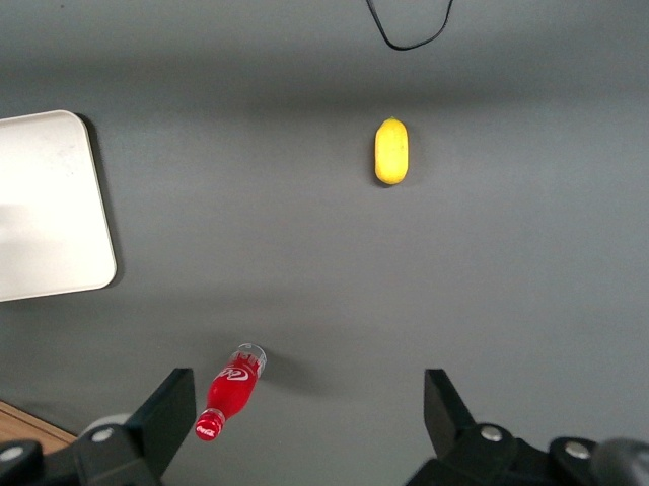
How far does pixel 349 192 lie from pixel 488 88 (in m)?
0.236

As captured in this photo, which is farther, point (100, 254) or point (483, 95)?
point (100, 254)

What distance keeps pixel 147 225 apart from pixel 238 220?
0.134m

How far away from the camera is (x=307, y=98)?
0.559 meters

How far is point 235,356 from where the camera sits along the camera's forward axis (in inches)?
22.49

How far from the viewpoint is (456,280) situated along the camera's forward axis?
0.590 metres

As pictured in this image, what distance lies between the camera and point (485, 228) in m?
0.577

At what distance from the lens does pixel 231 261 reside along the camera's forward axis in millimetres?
594

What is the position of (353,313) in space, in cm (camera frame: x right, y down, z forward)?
(3.4, 11.0, 60.1)

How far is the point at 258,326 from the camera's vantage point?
1.997ft

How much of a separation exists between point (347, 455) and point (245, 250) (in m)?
0.359

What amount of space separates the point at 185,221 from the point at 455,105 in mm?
417

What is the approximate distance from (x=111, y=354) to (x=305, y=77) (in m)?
0.507

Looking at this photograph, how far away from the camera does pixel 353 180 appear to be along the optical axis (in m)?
0.573

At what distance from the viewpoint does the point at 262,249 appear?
23.26 inches

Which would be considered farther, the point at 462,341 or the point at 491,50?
the point at 462,341

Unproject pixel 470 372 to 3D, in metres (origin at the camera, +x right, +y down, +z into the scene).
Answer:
(0.211, 0.201, 0.612)

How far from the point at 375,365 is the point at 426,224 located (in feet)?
0.744

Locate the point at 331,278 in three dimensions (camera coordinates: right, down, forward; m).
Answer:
(0.001, 0.058, 0.595)

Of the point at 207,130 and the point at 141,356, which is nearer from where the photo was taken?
the point at 207,130

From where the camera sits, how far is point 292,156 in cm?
57.1
